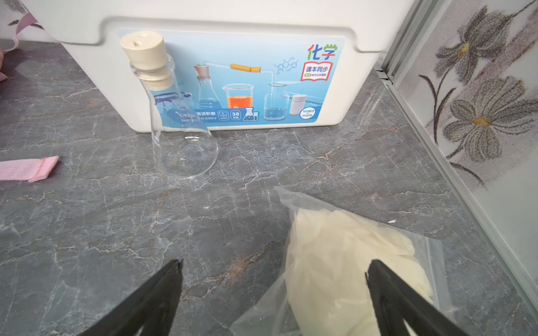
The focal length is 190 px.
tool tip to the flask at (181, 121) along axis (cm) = 12.3
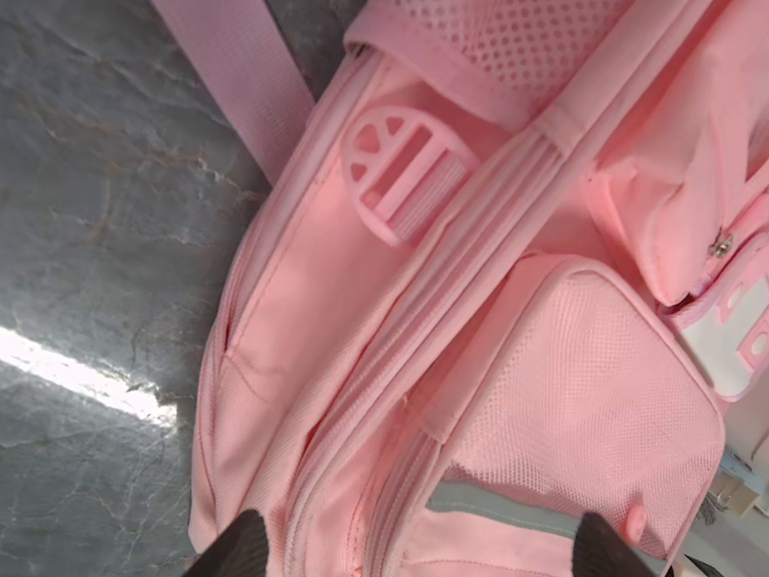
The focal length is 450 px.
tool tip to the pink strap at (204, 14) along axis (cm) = 7.4
